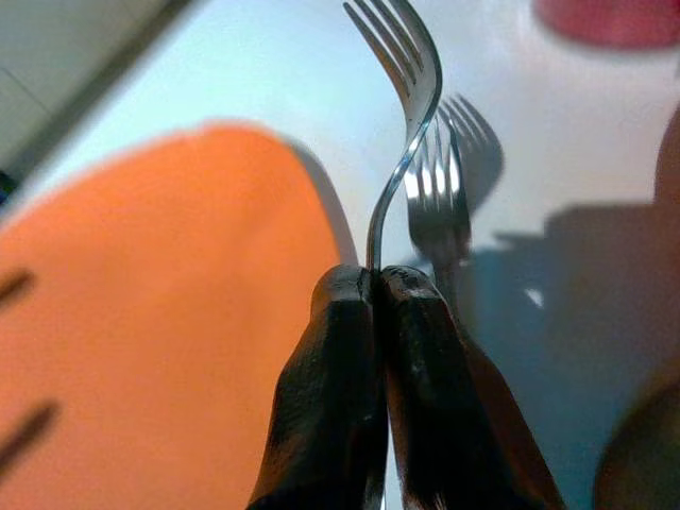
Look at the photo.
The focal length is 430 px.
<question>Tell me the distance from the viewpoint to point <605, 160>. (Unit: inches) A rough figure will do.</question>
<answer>Approx. 7 in.</answer>
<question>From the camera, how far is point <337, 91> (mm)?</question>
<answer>Approx. 245 mm.</answer>
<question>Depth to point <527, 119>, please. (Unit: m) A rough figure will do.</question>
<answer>Approx. 0.21 m.</answer>
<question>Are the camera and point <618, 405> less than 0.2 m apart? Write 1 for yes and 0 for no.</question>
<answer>1</answer>
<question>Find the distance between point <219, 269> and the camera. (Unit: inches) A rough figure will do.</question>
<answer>Approx. 7 in.</answer>
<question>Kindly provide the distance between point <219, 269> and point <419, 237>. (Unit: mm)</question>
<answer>Approx. 88 mm.</answer>
